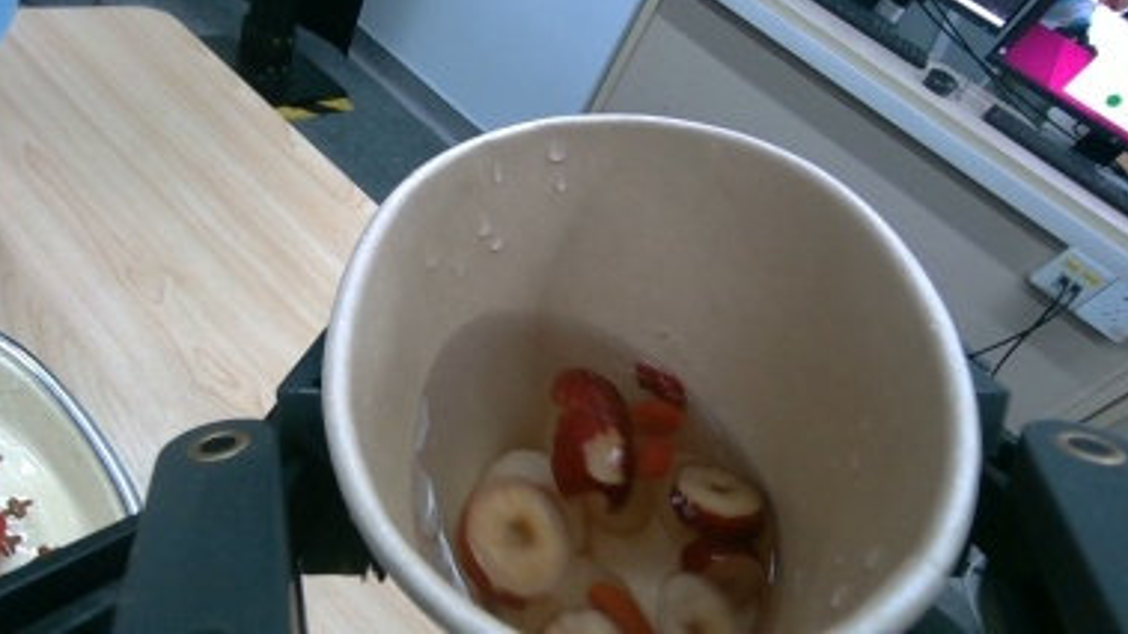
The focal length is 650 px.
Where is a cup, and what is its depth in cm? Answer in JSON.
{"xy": [671, 263], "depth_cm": 12.0}
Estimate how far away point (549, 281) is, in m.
0.122
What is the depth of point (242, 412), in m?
0.354
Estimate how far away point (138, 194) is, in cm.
43.0
